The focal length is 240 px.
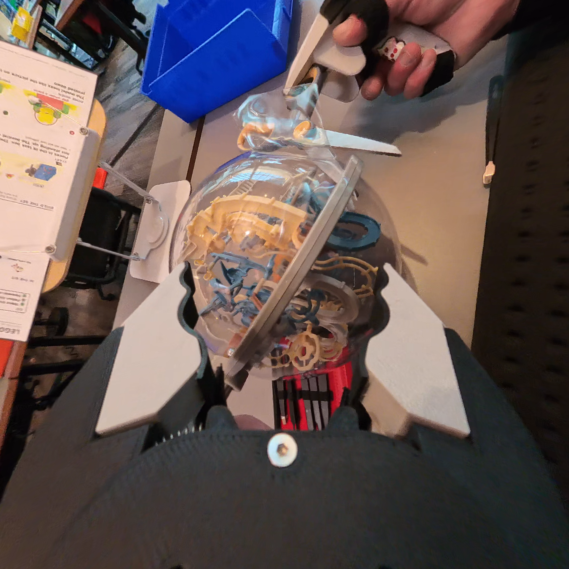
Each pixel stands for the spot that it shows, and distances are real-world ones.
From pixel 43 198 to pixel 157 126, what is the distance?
8.208 feet

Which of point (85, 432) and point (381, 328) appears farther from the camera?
point (381, 328)

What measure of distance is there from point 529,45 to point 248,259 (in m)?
0.340

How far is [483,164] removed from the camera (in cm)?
24.4

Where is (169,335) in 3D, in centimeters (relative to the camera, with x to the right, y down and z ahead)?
(-3.9, 1.7, 8.1)

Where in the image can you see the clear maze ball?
[271,252]

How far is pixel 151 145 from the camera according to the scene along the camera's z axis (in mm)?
2296

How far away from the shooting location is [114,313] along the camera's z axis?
214.0 centimetres

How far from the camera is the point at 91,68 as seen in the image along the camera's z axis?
3618 millimetres

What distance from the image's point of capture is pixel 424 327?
3.34 inches

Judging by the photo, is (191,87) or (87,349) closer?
(191,87)

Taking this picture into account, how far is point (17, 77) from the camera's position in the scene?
1.195 ft

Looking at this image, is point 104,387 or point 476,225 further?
point 476,225

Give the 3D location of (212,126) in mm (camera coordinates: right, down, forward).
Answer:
(-152, -331, 500)

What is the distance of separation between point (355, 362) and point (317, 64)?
316mm

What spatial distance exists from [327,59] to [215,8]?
46.8 cm

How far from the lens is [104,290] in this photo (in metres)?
2.310

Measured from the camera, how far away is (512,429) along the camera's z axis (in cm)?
5.6
